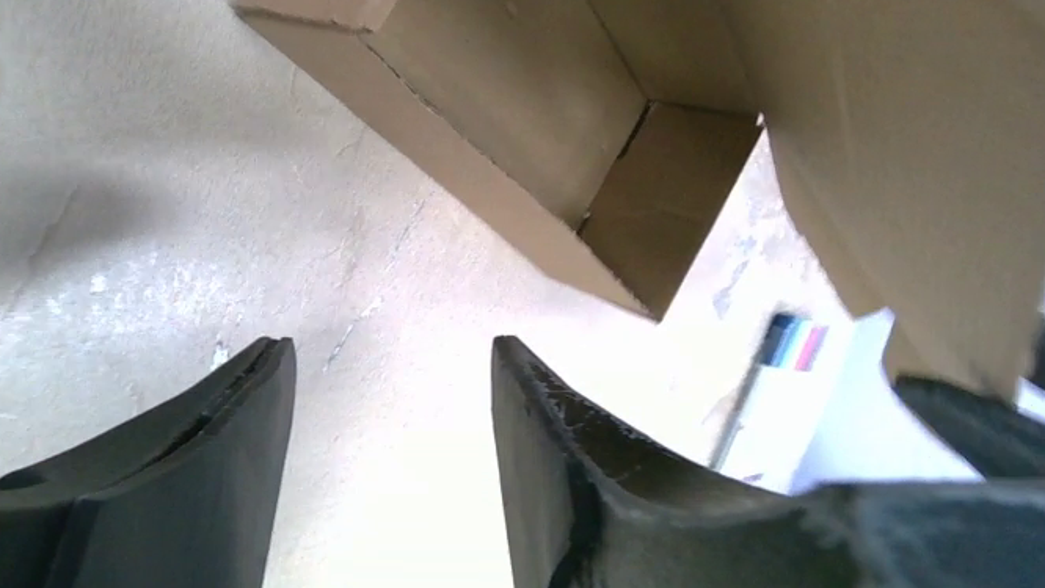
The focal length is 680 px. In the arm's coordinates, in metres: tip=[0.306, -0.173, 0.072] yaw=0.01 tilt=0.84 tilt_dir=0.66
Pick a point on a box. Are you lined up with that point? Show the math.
Box: at (560, 11)
Going straight down, the gripper lands at: (252, 266)
Error right in the image ≈ 0.127 m
Error up in the image ≈ 0.067 m
Image right, in the arm's axes = (cos(yaw), sin(yaw)) = (cos(0.01), sin(0.01)) = (1.000, 0.010)
Image up, in the arm's axes = (-sin(yaw), cos(yaw)) = (-0.010, 1.000)
Move = error right * image right + error up * image up = 0.127 * (1.000, 0.010) + 0.067 * (-0.010, 1.000) = (0.126, 0.068) m
Target = tip + move = (0.306, -0.173) + (0.126, 0.068) = (0.432, -0.105) m
Length of the move = sqrt(0.126^2 + 0.068^2) = 0.143 m
Lined up (within 0.02 m)? 0.143 >= 0.02, so no
